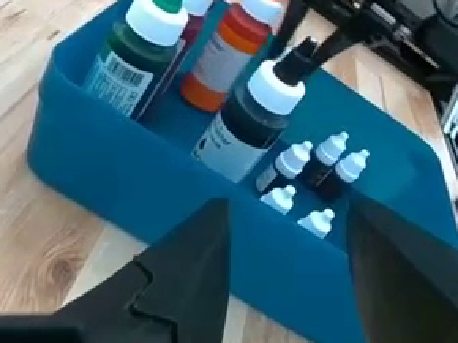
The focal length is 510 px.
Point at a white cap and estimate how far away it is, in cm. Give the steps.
Pixel: (157, 24)
Endpoints: (132, 4), (180, 34)
Apparent span = sqrt((180 - 132)^2 + (34 - 4)^2) = 57 px
Real span ≈ 2.7 cm
Distance from the camera = focal length * real span / apparent span = 510 * 2.7 / 57 = 24.2 cm
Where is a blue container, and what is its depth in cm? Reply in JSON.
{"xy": [114, 162], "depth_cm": 24.8}
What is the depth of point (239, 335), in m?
0.265
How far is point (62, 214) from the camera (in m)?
0.256
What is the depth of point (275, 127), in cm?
27.6
